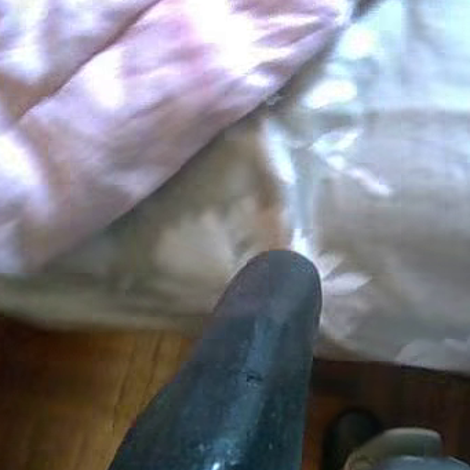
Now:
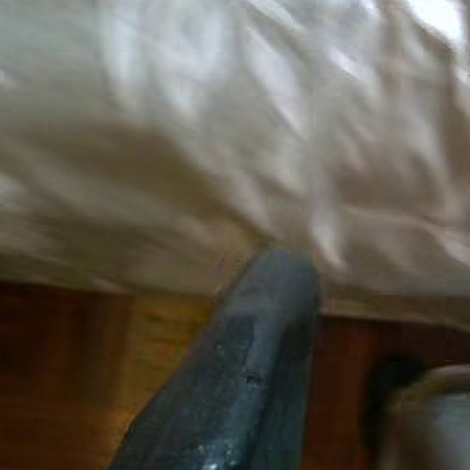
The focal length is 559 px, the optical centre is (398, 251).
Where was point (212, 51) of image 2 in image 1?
out of view
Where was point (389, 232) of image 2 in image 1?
out of view
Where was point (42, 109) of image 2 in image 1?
[415, 219]
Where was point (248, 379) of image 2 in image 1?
on the gripper
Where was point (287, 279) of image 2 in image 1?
on the gripper
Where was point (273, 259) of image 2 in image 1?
on the gripper
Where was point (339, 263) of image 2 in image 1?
out of view
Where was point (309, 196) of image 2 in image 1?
out of view
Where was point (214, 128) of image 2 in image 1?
out of view
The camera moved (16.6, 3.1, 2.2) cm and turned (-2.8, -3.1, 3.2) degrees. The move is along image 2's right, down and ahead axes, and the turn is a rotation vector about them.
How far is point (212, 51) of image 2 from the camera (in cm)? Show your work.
In image 1: out of view, so can't triangulate
Estimated depth: about 23.2 cm
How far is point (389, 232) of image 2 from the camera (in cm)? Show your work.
In image 1: out of view, so can't triangulate
Estimated depth: about 25.7 cm
